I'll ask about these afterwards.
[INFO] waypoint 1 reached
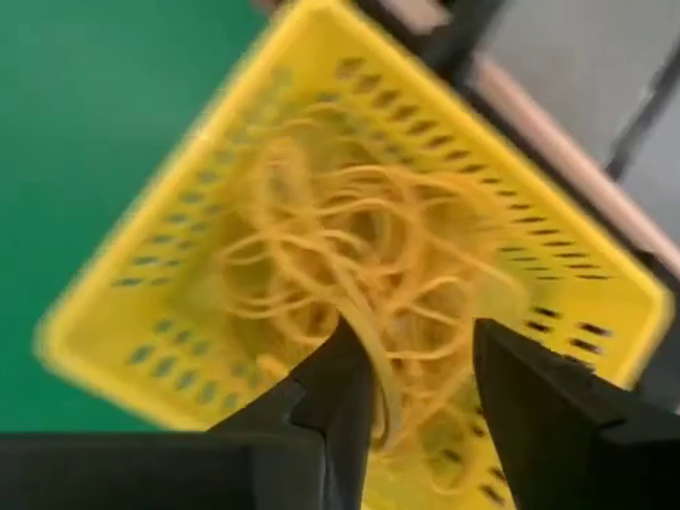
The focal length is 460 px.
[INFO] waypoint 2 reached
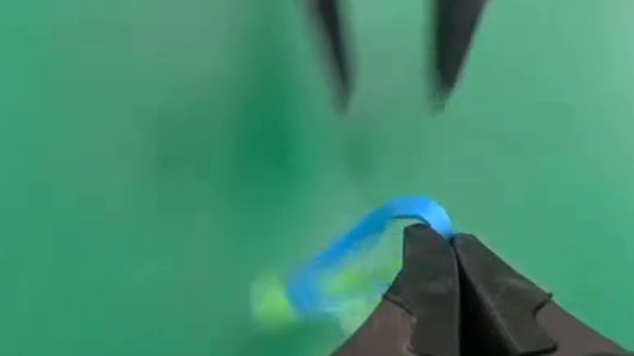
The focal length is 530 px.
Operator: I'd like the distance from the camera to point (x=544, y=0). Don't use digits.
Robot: Thirty-one centimetres
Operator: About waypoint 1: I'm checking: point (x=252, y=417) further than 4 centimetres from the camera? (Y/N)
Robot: Y
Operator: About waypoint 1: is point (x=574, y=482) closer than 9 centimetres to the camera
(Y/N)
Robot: Y
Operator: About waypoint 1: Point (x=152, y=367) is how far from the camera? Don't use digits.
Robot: Thirteen centimetres
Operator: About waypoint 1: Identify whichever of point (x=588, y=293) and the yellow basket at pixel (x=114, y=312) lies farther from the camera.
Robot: Point (x=588, y=293)
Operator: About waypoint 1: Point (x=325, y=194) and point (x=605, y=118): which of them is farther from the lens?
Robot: Point (x=605, y=118)
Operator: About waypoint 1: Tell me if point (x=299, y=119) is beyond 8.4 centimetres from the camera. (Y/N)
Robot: Y
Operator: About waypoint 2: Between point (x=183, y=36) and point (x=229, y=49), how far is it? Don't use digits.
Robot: Two centimetres
